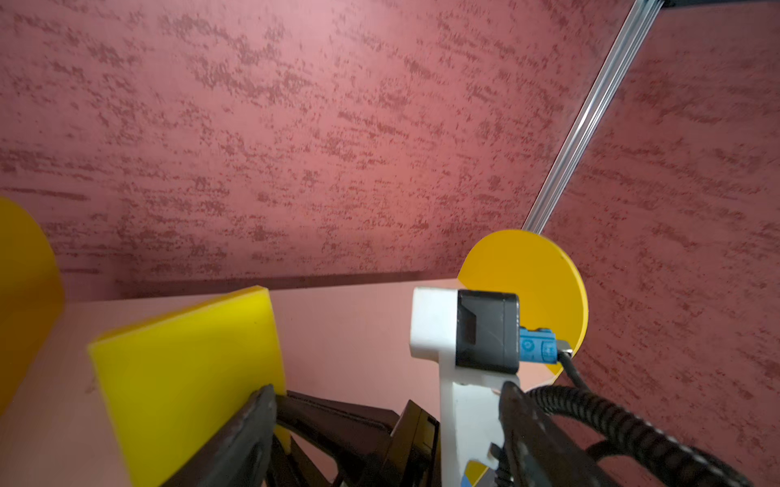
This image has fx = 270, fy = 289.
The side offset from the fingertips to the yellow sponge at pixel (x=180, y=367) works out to 94mm to the left.
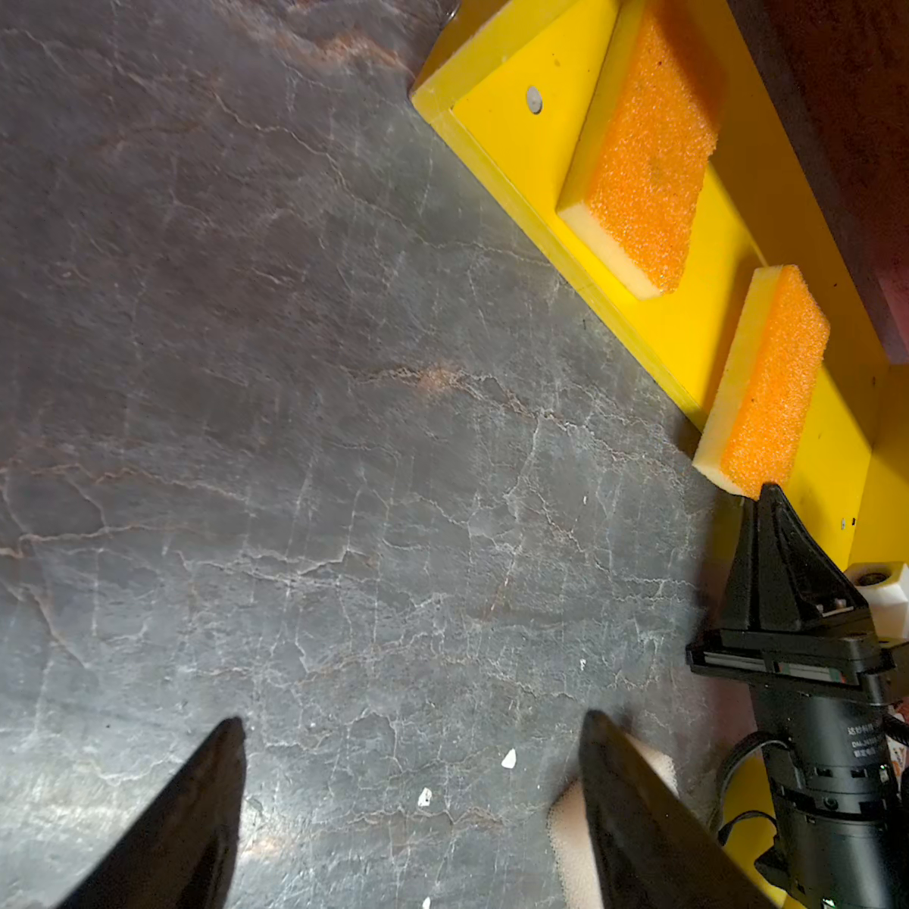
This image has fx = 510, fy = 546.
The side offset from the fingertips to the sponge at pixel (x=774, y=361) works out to 213mm to the right.
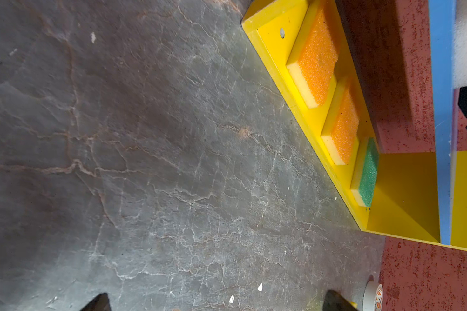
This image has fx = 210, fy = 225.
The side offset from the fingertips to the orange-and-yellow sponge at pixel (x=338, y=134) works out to 181mm to the right.
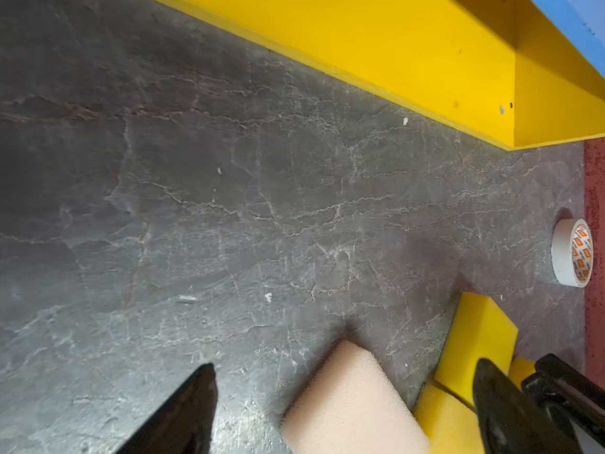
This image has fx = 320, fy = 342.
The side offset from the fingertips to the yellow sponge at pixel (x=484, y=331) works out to 132mm to the right.
